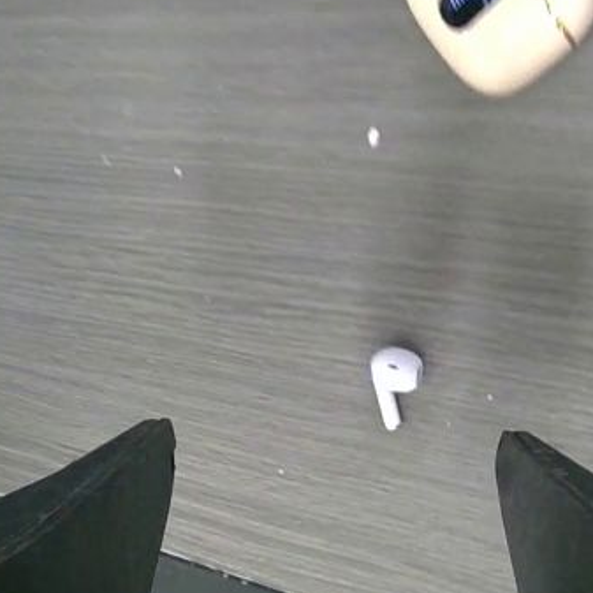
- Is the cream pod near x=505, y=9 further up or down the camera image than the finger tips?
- In the camera image, the cream pod near x=505, y=9 appears further up.
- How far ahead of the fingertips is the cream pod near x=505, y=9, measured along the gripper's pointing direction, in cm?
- It's 10.8 centimetres.
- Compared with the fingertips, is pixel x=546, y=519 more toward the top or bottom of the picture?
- Pixel x=546, y=519 is nearer the bottom of the picture than the fingertips.
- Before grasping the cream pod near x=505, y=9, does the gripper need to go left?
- no
